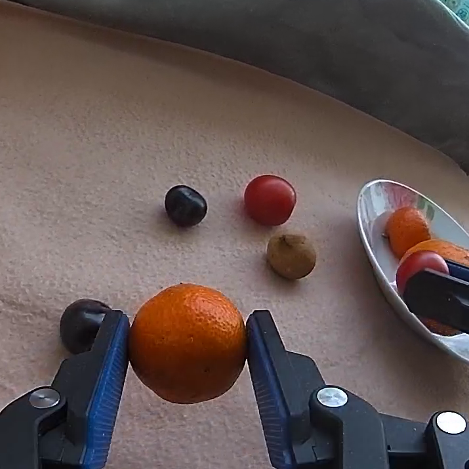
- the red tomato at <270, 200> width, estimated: 3 cm.
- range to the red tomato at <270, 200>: 25 cm.
